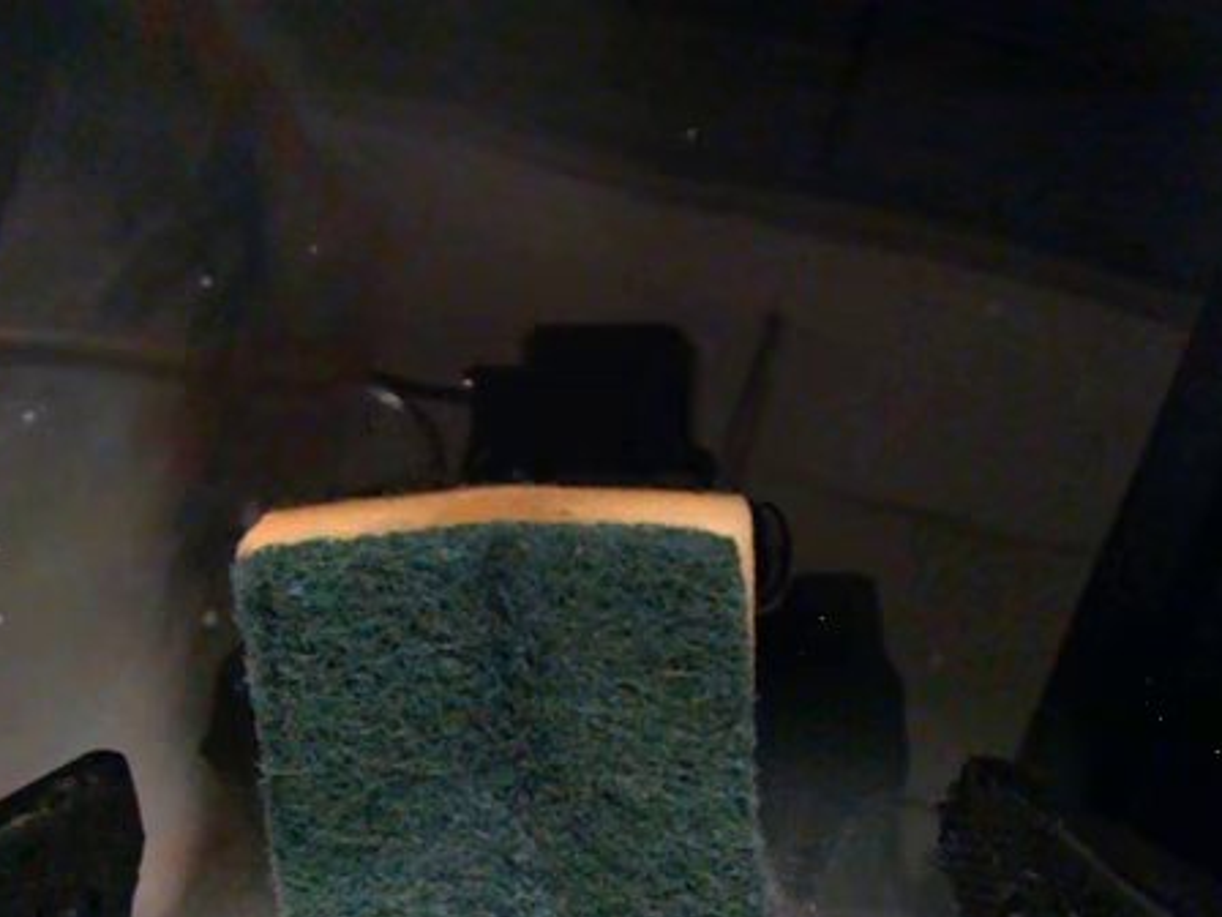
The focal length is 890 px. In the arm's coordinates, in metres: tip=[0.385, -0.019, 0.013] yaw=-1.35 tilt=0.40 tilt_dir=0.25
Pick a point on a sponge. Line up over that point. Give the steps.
Sponge: at (503, 710)
Spot straight below the gripper: (533, 807)
Offset right in the picture: about -0.003 m
Offset up in the picture: about 0.012 m
Picture right, in the arm's axes = (cos(yaw), sin(yaw)) = (cos(-1.35), sin(-1.35)) = (0.219, -0.976)
Picture up, in the arm's axes = (-sin(yaw), cos(yaw)) = (0.976, 0.219)
Move = offset right * picture right + offset up * picture up = -0.003 * (0.219, -0.976) + 0.012 * (0.976, 0.219) = (0.011, 0.006) m
Target = tip + move = (0.385, -0.019) + (0.011, 0.006) = (0.396, -0.013) m
Length of the move = sqrt(0.011^2 + 0.006^2) = 0.013 m
Lined up before the move (within 0.02 m)? 0.013 < 0.02, so yes
